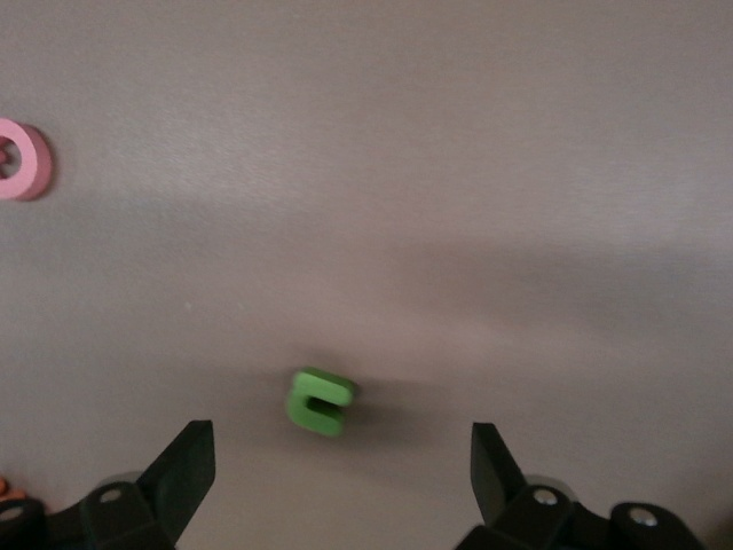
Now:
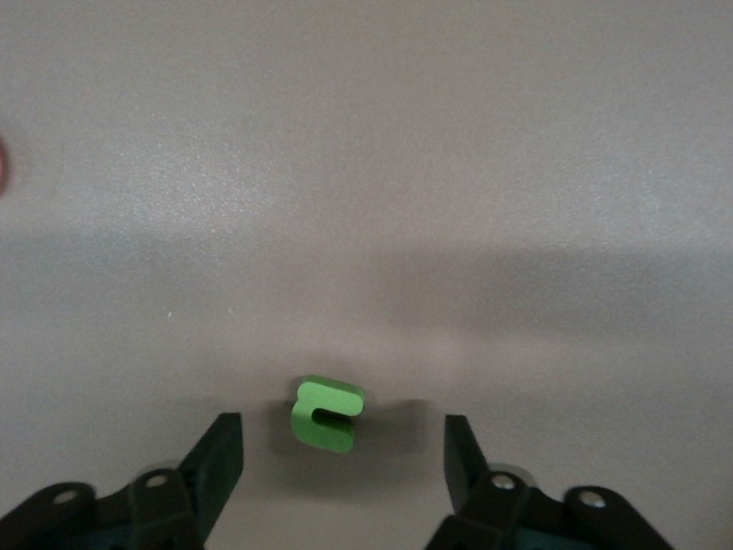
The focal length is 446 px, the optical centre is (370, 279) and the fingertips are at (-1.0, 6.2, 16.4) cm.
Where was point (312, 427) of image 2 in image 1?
[303, 411]
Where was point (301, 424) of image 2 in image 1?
[294, 406]
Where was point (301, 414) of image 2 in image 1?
[296, 398]
